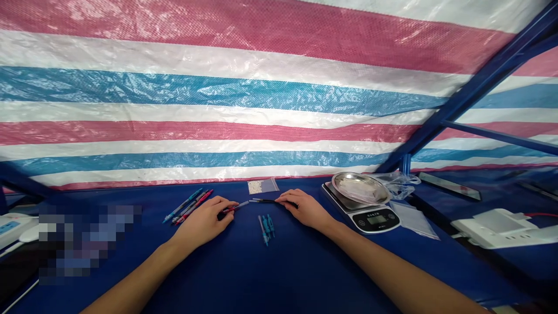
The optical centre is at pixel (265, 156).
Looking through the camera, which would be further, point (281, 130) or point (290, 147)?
point (290, 147)

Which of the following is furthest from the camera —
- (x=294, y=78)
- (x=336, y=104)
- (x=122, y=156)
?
(x=122, y=156)

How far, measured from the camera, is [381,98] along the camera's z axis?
1.088ft

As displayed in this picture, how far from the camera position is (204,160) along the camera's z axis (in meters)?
0.458

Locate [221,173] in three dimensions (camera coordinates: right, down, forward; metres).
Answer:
(-0.159, 0.080, 0.489)

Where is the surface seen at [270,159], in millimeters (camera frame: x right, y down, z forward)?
(15, 11, 480)

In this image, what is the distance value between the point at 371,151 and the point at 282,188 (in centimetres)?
33.6

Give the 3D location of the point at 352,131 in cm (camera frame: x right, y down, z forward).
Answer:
(26.5, -10.2, 41.7)

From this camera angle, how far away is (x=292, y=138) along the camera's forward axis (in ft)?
1.354

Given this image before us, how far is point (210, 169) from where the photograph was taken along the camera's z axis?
481mm

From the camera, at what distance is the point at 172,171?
1.531ft

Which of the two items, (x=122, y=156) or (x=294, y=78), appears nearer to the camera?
(x=294, y=78)

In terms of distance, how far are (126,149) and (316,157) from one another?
59.7 cm

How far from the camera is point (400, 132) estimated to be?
0.412 m

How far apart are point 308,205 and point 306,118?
0.954 ft

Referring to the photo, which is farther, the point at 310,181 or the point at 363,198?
the point at 310,181

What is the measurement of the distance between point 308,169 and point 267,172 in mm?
155

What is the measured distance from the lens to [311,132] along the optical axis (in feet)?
1.284

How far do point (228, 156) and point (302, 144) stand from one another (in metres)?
0.251

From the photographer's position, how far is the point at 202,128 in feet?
1.266

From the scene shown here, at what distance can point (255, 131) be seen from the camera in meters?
0.397

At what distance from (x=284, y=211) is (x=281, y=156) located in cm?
22.7

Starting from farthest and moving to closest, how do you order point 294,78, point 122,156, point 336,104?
1. point 122,156
2. point 336,104
3. point 294,78
